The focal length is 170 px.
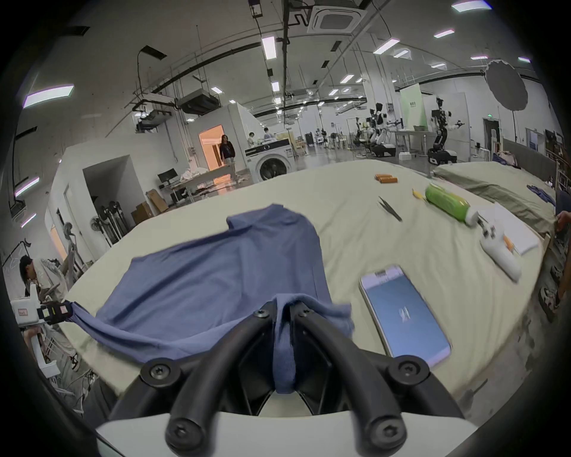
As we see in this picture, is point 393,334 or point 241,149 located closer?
point 393,334

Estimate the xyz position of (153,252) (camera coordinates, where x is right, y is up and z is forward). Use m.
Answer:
(-0.486, -0.087, 0.494)

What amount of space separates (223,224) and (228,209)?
6.22 inches

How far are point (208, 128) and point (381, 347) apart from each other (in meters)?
7.84

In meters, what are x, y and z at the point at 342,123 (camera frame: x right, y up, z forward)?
(2.709, 5.055, 6.841)

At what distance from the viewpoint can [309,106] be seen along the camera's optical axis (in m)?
6.67

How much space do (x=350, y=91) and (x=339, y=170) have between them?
886.9cm

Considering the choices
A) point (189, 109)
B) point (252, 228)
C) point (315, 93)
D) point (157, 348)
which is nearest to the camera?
point (157, 348)

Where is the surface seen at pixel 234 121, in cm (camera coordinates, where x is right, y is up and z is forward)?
(-208.0, 433.6, 573.9)

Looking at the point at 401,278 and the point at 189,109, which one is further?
the point at 189,109

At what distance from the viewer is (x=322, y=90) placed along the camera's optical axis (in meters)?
6.42

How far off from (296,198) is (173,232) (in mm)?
561

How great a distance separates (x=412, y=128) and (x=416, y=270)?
215.54 inches

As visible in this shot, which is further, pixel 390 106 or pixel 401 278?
pixel 390 106

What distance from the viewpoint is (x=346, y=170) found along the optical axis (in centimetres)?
84.8

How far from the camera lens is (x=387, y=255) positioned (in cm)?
25.4

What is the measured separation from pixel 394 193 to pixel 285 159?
1.77 metres

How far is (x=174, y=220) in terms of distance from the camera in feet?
2.84

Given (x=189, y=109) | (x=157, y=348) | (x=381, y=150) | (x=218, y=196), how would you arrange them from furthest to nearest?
(x=189, y=109) → (x=381, y=150) → (x=218, y=196) → (x=157, y=348)

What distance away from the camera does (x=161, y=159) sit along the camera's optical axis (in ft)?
16.32

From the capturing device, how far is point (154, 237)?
67.9cm

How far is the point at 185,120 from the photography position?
5.36m

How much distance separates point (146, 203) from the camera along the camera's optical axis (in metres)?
4.27
